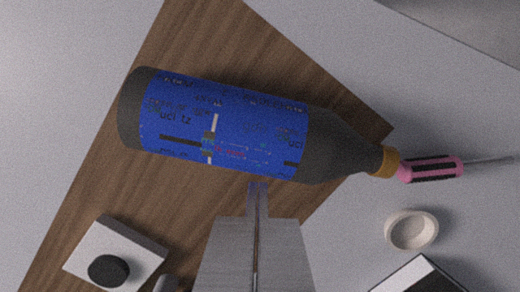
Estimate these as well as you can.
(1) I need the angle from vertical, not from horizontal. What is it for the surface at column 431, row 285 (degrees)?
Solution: 90°
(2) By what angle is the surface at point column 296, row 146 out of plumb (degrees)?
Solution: 79°
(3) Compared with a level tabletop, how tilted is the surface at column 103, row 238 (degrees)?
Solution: 0°
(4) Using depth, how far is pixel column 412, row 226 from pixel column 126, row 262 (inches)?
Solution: 13.4 inches
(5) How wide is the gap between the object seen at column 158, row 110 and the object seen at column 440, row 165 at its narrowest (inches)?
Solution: 1.2 inches
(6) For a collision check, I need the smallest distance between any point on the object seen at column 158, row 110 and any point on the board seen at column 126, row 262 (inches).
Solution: 4.8 inches
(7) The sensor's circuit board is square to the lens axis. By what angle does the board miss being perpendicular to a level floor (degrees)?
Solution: 70°
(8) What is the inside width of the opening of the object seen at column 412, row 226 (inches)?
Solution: 1.9 inches
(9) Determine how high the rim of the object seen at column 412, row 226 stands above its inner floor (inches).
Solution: 0.4 inches
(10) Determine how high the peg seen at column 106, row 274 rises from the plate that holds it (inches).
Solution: 0.3 inches
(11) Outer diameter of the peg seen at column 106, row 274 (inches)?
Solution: 1.7 inches
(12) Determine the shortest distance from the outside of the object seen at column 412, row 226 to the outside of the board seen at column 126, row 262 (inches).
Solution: 10.1 inches
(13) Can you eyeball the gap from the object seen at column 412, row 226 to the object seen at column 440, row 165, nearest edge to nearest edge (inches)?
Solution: 1.5 inches
